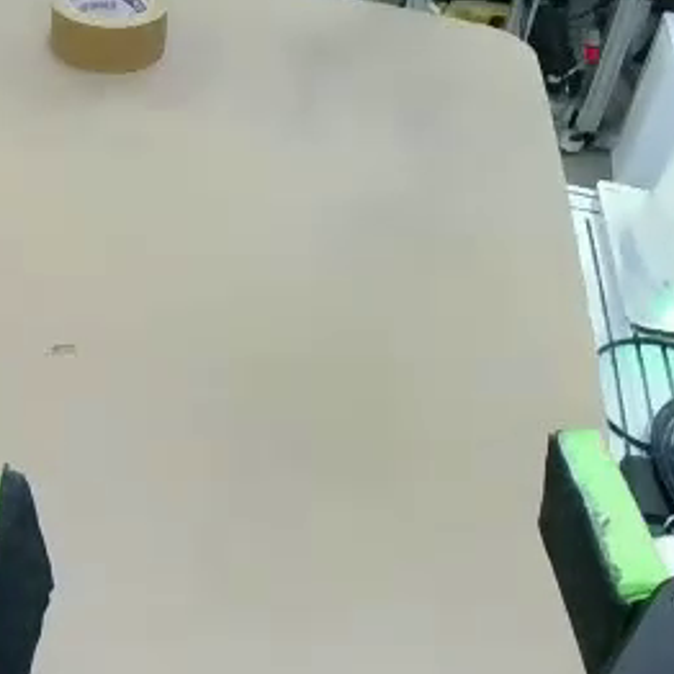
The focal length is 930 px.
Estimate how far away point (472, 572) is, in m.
0.47
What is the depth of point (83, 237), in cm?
65.7
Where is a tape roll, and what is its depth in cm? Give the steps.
Position in the image: (106, 24)
Opposite edges: (52, 27), (165, 27)
Size in pixels = 165 - 52 = 113 px
Real size ≈ 10.4 cm
Depth = focal length × real size / size in pixels = 930 × 10.4 / 113 = 85.6 cm
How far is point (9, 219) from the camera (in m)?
0.66
